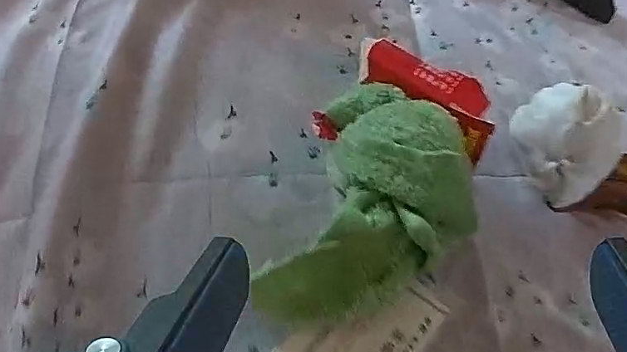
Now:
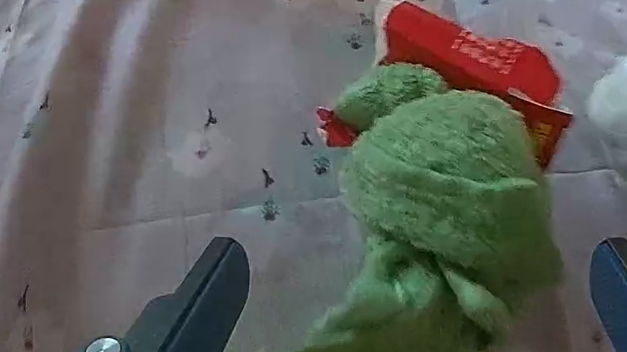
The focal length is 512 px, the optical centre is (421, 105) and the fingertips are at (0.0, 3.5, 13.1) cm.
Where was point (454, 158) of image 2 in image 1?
[408, 136]
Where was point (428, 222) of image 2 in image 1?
[390, 175]
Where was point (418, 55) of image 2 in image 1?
[390, 77]
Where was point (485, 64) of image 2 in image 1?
[435, 86]
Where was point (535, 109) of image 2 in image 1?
[468, 118]
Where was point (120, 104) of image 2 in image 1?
[160, 94]
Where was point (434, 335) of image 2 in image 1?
[388, 251]
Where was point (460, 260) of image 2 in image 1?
[408, 201]
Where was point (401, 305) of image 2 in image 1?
[368, 225]
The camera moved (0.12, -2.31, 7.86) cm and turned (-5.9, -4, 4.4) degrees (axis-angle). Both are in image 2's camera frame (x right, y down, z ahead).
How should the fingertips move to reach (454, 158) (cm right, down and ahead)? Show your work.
Same point in image 1: (408, 136)
Lens distortion: small
Corrected for the turn = (408, 136) rotated by (5.9, 4, -4.4) degrees = (444, 83)
Shift in y = 83 - 158 = -75 px
Pixels from centre = 83 - 105 = -22 px
Depth = (focal length · move down - pixels from centre · move ahead) / shift = (512 · (-2.31) - (-22) · 7.86) / (-75) = (-1182.72 - (-172.92)) / (-75) = -1009.8 / (-75) = 13.5 cm
Right of the camera = (x - centre x) · depth / focal length = (454 - 421) · 13.5 / 512 = 0.9 cm
Down from the camera = (y - centre y) · depth / focal length = (158 - 105) · 13.5 / 512 = 1.4 cm
Offset = (right, down, depth) - fingertips = (0.9, 1.4, 13.5) - (0.0, 3.5, 13.1) = (0.9, -2.1, 0.4) cm
Between the fingers? no
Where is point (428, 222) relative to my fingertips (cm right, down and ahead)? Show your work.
Same point in image 1: (390, 175)
Lens distortion: small
Corrected for the turn = (390, 175) rotated by (5.9, 4, -4.4) degrees = (429, 123)
Shift in y = 123 - 222 = -99 px
Pixels from centre = 123 - 105 = 18 px
Depth = (focal length · move down - pixels from centre · move ahead) / shift = (512 · (-2.31) - 18 · 7.86) / (-99) = (-1182.72 - 141.48) / (-99) = -1324.2 / (-99) = 13.4 cm
Right of the camera = (x - centre x) · depth / focal length = (428 - 421) · 13.4 / 512 = 0.2 cm
Down from the camera = (y - centre y) · depth / focal length = (222 - 105) · 13.4 / 512 = 3.1 cm
Offset = (right, down, depth) - fingertips = (0.2, 3.1, 13.4) - (0.0, 3.5, 13.1) = (0.2, -0.4, 0.3) cm
Between the fingers? yes
